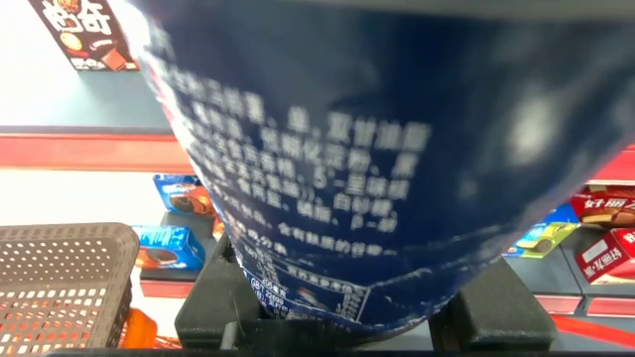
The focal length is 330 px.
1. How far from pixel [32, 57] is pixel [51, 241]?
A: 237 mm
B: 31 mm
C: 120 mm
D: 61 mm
A
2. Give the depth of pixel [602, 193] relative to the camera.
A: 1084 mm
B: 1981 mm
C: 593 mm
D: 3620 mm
C
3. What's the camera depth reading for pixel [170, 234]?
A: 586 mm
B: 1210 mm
A
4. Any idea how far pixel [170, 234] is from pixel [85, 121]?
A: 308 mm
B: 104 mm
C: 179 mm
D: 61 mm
A
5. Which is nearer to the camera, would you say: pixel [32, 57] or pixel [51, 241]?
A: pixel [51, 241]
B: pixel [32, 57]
A
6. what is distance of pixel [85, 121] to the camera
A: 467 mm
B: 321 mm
B
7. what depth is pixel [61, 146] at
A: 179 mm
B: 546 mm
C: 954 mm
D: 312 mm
D
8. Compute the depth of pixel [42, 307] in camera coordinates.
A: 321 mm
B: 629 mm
A
